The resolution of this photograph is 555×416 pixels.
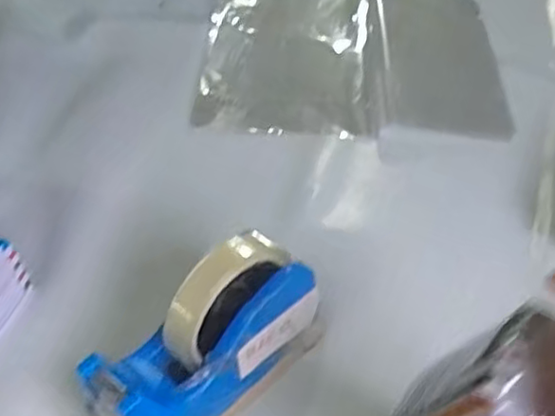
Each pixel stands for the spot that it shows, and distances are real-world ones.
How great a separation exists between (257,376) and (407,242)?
18.9 cm

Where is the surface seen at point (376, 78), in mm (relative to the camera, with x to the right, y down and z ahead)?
(103, -135, 677)

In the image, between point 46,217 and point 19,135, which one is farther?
point 19,135

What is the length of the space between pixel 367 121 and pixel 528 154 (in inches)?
6.24

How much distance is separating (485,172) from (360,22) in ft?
0.825

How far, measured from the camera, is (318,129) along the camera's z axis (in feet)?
2.103

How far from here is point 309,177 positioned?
1.971 ft

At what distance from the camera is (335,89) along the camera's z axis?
67.4 cm

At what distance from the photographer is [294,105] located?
2.160 feet

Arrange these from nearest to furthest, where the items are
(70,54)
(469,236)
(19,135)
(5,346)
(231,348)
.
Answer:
(231,348)
(5,346)
(469,236)
(19,135)
(70,54)

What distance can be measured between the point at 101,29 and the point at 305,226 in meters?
0.360

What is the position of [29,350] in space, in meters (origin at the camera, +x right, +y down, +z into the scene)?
(-0.177, 0.103, 0.486)

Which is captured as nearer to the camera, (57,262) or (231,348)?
(231,348)

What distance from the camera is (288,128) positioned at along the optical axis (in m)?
0.641

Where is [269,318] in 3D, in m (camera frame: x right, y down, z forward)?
(-0.005, 0.071, 0.421)

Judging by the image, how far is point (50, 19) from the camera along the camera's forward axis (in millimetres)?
758

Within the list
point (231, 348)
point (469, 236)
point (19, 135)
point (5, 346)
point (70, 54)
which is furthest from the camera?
point (70, 54)

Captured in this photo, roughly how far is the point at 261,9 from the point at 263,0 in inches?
0.81

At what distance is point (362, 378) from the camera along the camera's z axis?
45.1cm

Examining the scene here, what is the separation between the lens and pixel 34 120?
653 mm

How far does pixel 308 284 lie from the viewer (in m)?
0.438

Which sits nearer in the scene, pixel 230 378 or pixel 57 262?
pixel 230 378

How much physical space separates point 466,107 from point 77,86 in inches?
15.44
